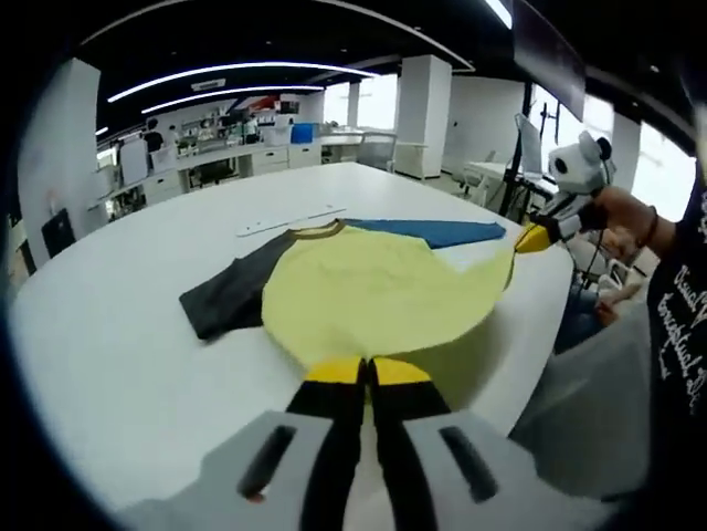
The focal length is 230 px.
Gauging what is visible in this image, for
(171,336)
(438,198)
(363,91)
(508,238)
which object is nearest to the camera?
(171,336)

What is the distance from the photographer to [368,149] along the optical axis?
2646 millimetres

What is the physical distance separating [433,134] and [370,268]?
4615 mm

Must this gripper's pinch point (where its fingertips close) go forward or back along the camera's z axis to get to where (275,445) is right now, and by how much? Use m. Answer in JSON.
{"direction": "back", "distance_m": 0.078}

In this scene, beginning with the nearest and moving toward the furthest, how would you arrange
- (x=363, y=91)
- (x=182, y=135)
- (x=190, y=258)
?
(x=190, y=258), (x=182, y=135), (x=363, y=91)

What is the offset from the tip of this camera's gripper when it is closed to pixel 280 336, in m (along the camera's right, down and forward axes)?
(-0.098, 0.042, 0.131)

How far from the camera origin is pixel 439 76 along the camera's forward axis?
11.103 ft

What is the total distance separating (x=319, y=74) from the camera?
17.224ft

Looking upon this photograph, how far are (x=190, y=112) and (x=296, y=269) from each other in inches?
294.29

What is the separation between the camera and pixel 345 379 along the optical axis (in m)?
0.087

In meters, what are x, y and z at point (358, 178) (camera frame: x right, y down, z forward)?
(-0.023, -0.335, 0.927)

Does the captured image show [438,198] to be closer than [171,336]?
No

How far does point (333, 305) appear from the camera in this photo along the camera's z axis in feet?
0.998

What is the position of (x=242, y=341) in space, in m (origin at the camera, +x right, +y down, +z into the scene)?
(-0.153, 0.103, 0.253)

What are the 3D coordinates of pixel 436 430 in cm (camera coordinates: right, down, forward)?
(2.2, 5.0, 5.3)

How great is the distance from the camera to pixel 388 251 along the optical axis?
0.441 metres

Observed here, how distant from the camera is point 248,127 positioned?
4.383 metres

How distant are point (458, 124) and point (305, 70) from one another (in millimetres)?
4453

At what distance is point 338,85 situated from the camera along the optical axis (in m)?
5.709

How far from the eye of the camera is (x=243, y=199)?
68.6 cm

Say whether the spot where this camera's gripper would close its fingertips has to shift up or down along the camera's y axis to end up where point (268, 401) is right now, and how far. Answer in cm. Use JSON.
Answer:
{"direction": "down", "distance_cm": 9.5}

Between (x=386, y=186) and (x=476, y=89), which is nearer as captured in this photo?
(x=386, y=186)

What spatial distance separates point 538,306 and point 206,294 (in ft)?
1.835

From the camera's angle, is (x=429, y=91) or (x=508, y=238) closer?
(x=508, y=238)

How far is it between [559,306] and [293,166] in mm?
2556

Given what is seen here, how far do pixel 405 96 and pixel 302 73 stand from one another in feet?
11.611

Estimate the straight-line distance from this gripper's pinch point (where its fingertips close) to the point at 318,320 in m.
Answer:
0.164
